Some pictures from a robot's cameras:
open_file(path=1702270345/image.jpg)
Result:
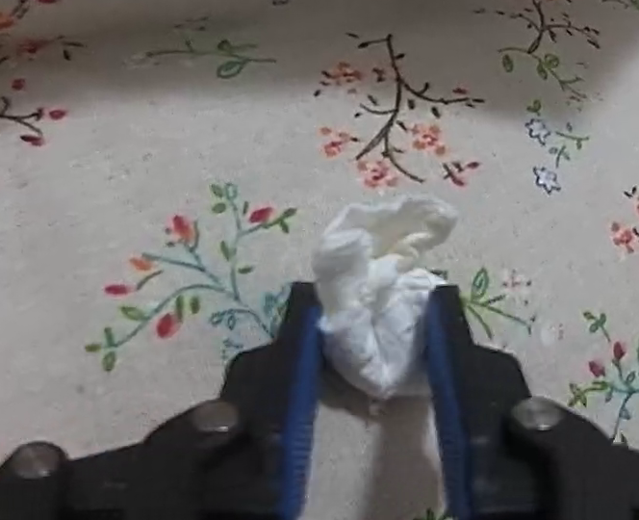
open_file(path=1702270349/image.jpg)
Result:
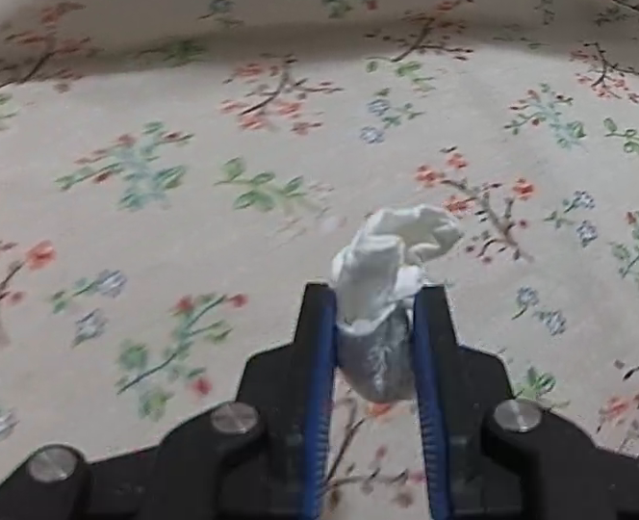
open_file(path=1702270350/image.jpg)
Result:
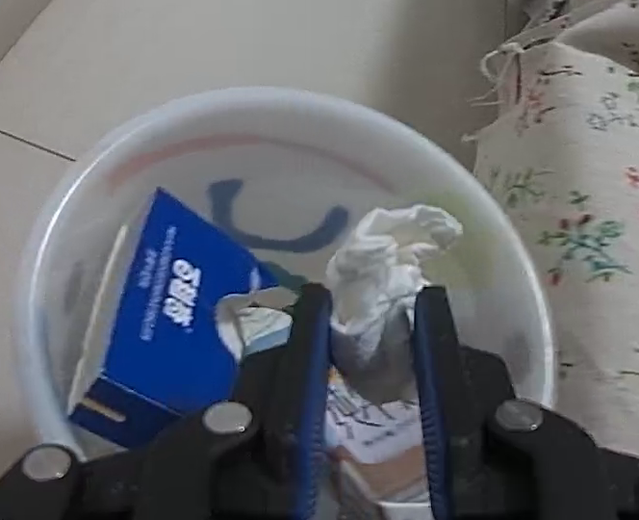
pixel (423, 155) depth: 234 mm
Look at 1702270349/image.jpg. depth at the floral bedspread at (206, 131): 246 mm
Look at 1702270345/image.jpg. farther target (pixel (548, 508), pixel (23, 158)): pixel (23, 158)
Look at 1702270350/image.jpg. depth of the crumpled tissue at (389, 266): 127 mm
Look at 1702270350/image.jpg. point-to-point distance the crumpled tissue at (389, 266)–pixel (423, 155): 119 mm
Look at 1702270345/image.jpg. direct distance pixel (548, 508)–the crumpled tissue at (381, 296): 63 mm
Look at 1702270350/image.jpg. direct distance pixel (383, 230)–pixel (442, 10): 751 mm
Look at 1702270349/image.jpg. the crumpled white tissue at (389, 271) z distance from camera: 121 mm
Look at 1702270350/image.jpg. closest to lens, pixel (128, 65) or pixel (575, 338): pixel (575, 338)
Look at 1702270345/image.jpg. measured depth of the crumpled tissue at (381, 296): 122 mm
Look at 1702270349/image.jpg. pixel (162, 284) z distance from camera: 206 mm
